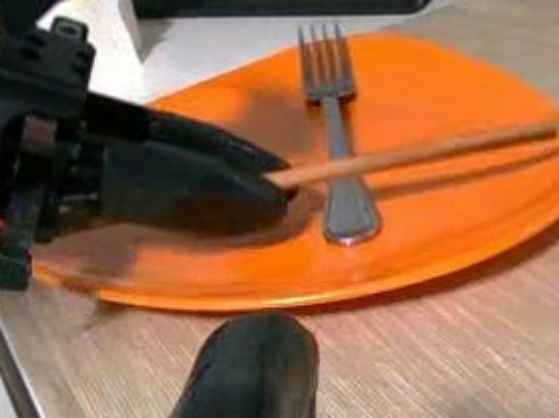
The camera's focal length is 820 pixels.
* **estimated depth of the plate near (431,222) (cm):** 28.3
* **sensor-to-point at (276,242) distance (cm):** 29.7
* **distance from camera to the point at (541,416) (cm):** 19.7
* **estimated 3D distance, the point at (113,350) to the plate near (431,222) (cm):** 11.8
